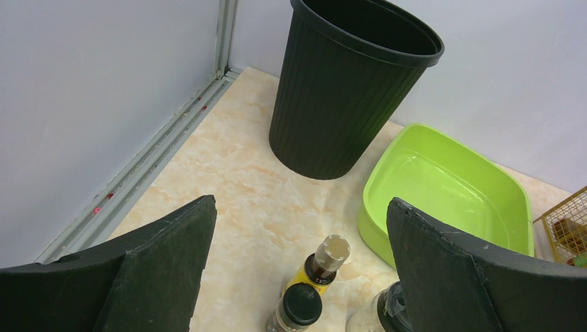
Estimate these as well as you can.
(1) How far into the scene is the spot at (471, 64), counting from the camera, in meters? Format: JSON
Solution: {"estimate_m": 0.655}
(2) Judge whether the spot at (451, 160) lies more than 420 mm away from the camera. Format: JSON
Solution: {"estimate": true}
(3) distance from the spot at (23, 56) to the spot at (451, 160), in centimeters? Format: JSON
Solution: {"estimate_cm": 71.9}
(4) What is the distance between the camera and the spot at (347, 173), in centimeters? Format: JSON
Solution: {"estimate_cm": 59.6}
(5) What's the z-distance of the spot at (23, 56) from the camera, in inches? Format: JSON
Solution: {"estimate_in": 10.9}
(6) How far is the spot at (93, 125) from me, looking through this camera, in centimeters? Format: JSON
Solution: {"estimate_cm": 40.6}
